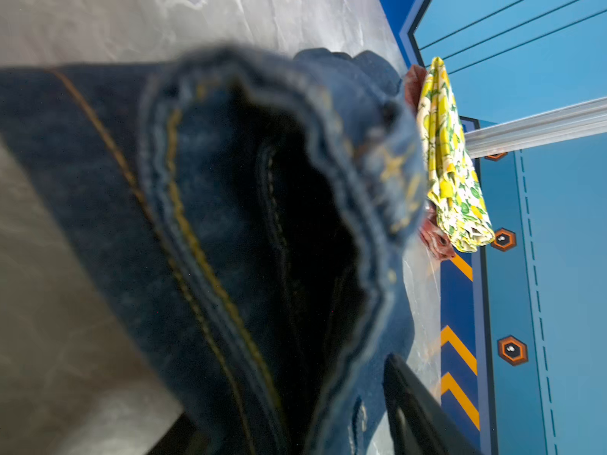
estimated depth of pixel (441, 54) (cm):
42.6
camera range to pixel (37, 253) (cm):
8.3
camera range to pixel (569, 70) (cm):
40.9
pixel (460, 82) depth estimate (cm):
46.7
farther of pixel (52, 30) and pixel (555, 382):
pixel (555, 382)
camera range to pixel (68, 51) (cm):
9.1
